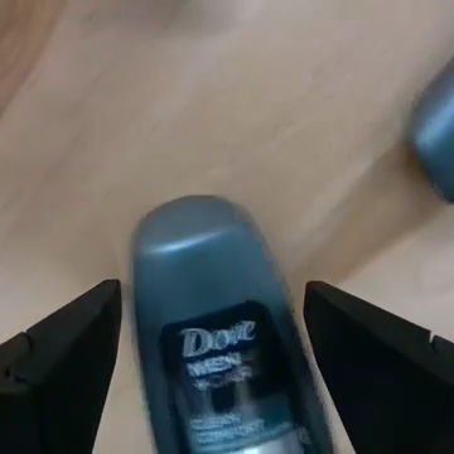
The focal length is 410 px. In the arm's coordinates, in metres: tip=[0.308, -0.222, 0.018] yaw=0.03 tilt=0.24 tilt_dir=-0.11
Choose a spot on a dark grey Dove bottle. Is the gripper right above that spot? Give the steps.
Dark grey Dove bottle: at (217, 334)
Where the gripper would land: (211, 301)
Offset right in the image ≈ -0.005 m
Offset up in the image ≈ 0.003 m
Image right, in the arm's axes = (cos(yaw), sin(yaw)) = (cos(0.03), sin(0.03)) = (1.000, 0.030)
Image up, in the arm's axes = (-sin(yaw), cos(yaw)) = (-0.030, 1.000)
Move = offset right * image right + offset up * image up = -0.005 * (1.000, 0.030) + 0.003 * (-0.030, 1.000) = (-0.005, 0.003) m
Target = tip + move = (0.308, -0.222) + (-0.005, 0.003) = (0.303, -0.219) m
Distance to move = sqrt((-0.005)^2 + 0.003^2) = 0.006 m
Lined up (within 0.02 m)? 0.006 < 0.02, so yes
